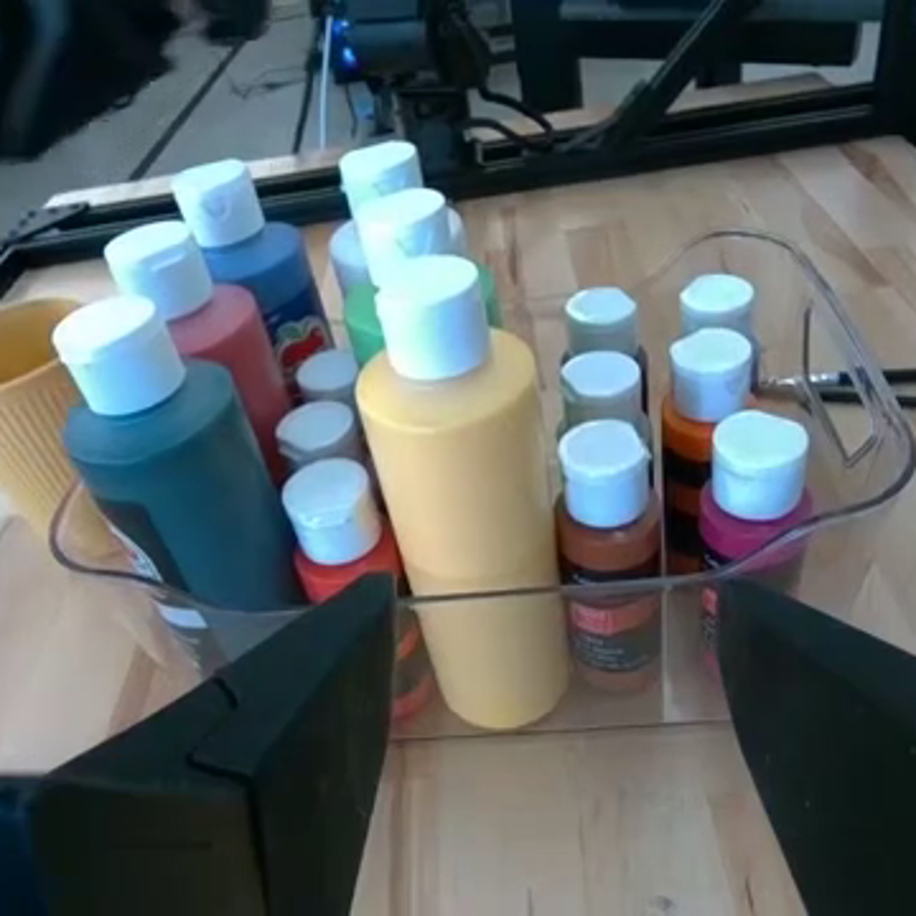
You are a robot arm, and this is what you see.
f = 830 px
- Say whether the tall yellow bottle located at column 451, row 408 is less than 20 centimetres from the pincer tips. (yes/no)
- yes
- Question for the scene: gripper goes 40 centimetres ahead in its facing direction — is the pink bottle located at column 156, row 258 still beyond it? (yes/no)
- no
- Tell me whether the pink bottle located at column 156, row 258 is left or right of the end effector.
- left
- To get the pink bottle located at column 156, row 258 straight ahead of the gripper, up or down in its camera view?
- up
